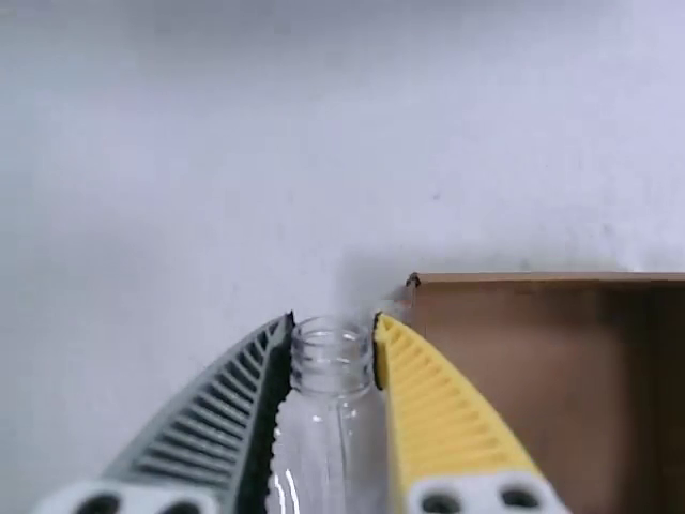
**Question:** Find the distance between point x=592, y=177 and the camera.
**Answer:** Approximately 30.7cm.

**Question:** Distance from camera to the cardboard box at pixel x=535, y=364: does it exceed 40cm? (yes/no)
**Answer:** No.

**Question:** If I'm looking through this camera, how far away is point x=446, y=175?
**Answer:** Approximately 30.8cm.

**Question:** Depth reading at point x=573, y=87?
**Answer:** Approximately 31.7cm.

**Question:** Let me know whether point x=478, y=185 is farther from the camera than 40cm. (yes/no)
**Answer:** No.

